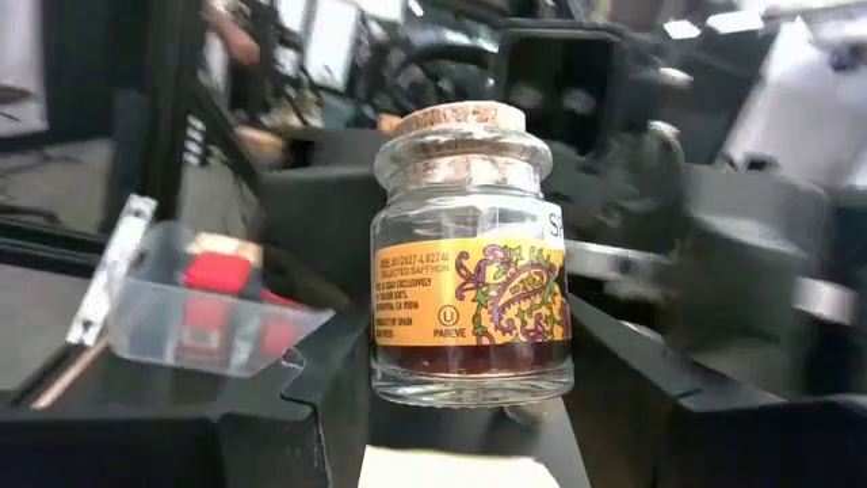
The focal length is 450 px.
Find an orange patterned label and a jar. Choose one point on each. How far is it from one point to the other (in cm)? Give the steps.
Orange patterned label: at (468, 292), depth ≈ 8.0 cm
Jar: at (470, 330), depth ≈ 7.9 cm
Offset across the image ≈ 0.7 cm
Depth offset = 8.0 - 7.9 = 0.1 cm
Total distance = sqrt(offset across the image^2 + depth offset^2) = sqrt(0.7^2 + 0.1^2) = 0.7 cm
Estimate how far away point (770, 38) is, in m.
3.677
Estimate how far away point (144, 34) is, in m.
0.435
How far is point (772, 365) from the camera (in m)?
0.108
